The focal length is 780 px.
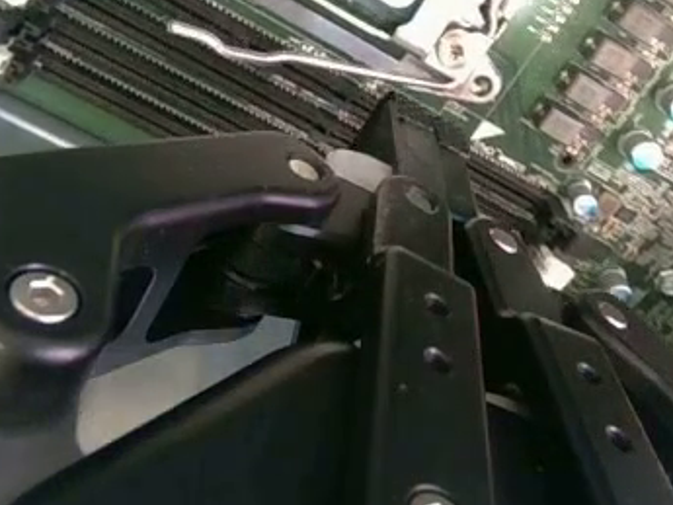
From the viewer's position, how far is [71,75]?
7.52 inches

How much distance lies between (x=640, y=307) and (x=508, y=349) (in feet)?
0.464

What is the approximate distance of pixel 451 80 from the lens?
191mm

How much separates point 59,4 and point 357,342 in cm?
12.8

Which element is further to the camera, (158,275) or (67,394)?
(158,275)

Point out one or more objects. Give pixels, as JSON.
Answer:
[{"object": "thin wire lever", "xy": [311, 59]}]

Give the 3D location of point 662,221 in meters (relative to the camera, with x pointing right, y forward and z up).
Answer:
(0.092, 0.215, 0.009)

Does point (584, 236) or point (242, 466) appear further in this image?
point (584, 236)

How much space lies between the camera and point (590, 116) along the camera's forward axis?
0.196m

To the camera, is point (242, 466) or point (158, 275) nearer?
point (242, 466)

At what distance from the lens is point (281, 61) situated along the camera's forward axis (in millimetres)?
189

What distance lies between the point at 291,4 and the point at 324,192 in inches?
3.32

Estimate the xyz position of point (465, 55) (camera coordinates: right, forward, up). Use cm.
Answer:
(3.1, 18.3, 4.8)

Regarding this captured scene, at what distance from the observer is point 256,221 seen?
0.347 ft

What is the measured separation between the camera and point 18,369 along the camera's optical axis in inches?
2.70

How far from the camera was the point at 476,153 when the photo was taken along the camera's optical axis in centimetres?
20.4

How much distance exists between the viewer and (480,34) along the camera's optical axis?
0.593ft

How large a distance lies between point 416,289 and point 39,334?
0.149ft
